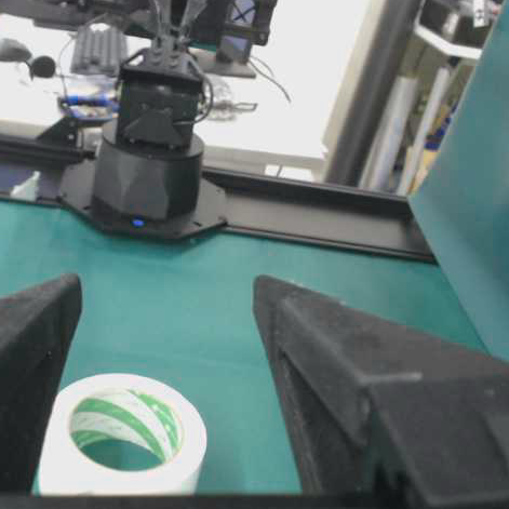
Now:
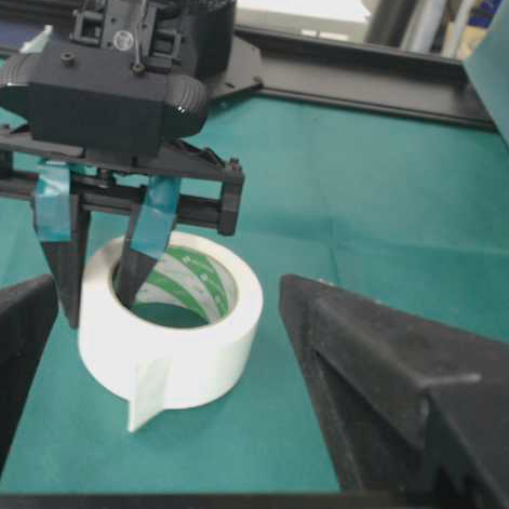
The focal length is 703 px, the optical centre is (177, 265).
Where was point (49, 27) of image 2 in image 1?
[37, 173]
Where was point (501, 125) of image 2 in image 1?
[441, 259]
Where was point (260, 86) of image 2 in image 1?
[225, 224]
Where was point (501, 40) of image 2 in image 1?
[439, 183]
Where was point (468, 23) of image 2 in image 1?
[425, 147]
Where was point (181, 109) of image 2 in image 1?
moved
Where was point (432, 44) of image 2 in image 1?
[396, 166]
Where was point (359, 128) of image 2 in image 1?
[313, 262]
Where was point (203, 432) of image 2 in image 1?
out of view
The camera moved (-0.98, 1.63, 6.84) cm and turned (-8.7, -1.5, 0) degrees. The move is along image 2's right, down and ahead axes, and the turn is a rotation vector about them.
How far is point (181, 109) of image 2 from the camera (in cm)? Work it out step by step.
In image 1: it moved, so can't triangulate
Depth: about 30.2 cm
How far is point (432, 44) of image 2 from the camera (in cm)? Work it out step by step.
In image 1: (396, 166)
Lens distortion: small
Corrected for the turn = (396, 166) rotated by (8.7, 1.5, 0) degrees = (424, 52)
Disparity in x = 424 - 432 = -8 px, too small to triangulate
Depth: about 286.8 cm
